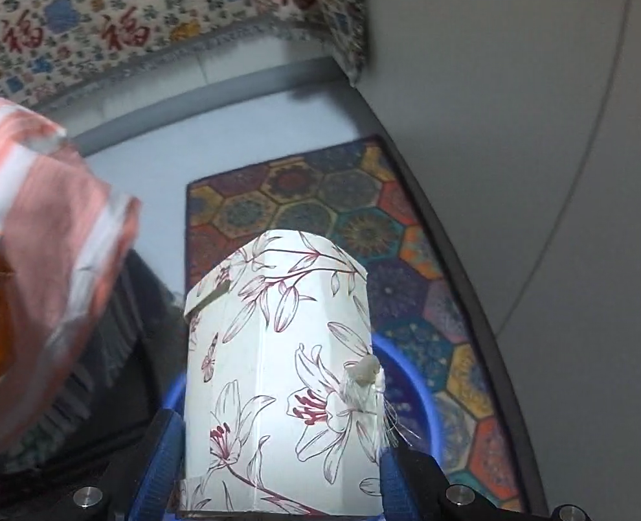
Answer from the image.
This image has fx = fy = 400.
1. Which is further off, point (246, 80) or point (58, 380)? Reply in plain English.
I think point (246, 80).
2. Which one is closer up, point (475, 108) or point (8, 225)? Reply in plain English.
Point (8, 225) is nearer the lens.
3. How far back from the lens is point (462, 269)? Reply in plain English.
It's roughly 60.5 cm from the lens.
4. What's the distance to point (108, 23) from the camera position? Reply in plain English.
Maybe 74.1 cm.
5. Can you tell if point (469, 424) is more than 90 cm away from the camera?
no
